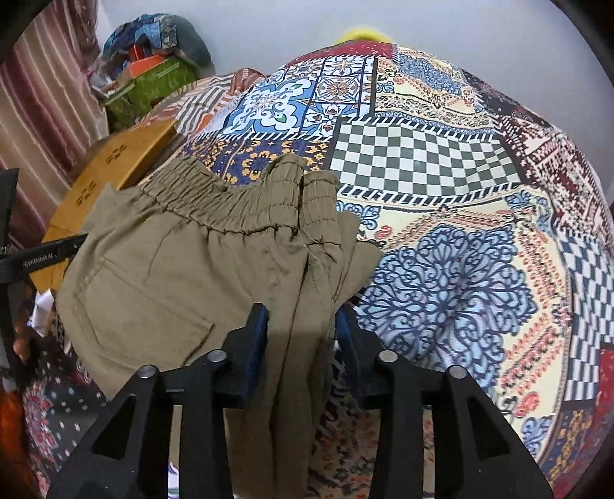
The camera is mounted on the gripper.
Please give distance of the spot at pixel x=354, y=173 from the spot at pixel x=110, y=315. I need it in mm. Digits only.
256
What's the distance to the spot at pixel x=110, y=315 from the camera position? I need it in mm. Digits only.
125
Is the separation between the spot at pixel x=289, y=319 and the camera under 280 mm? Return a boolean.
True
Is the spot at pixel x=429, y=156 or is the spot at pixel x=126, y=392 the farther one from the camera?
spot at pixel x=429, y=156
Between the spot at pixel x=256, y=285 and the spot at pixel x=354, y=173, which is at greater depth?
spot at pixel x=354, y=173
